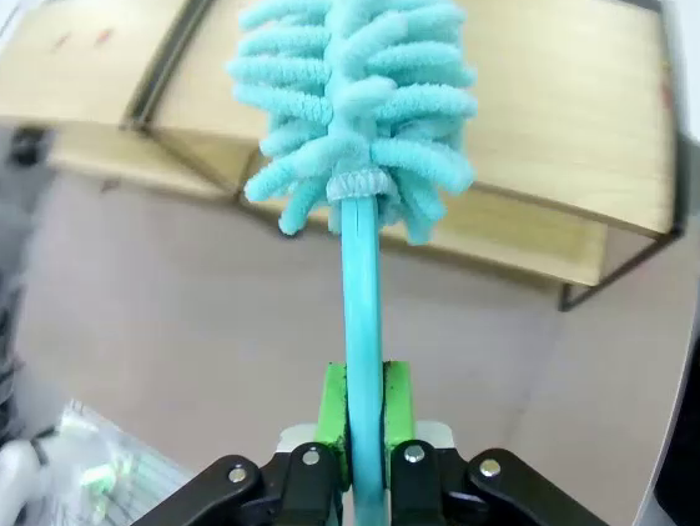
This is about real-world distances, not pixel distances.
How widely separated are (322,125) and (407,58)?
0.103 feet

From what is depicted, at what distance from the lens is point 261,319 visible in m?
0.664

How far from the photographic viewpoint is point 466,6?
1.015 ft

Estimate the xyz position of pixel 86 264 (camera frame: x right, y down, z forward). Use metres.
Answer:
(-0.512, 0.001, 0.780)

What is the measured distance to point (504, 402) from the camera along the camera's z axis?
0.549 meters

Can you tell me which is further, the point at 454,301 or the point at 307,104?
the point at 454,301

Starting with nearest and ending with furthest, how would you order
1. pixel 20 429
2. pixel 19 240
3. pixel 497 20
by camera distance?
pixel 497 20 < pixel 20 429 < pixel 19 240

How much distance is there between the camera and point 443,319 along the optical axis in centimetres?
59.7

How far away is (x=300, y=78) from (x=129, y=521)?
1000mm

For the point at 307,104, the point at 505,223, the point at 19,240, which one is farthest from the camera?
the point at 19,240

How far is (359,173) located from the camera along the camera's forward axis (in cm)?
12.5

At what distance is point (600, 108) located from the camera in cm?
26.7

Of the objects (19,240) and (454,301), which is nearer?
(454,301)

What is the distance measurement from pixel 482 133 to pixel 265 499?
10.10 inches

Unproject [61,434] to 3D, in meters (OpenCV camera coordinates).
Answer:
(-0.647, 0.378, 0.820)

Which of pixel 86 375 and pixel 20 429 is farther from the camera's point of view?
pixel 20 429

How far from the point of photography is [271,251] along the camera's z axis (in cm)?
68.3

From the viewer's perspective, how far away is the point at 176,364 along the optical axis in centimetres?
68.4

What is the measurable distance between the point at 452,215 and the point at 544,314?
22.1 cm

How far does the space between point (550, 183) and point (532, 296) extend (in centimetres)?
34.4

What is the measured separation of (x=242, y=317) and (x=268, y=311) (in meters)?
0.044

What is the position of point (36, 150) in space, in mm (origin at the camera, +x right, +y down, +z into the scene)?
(-1894, -680, 2224)

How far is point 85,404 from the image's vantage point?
2.346ft
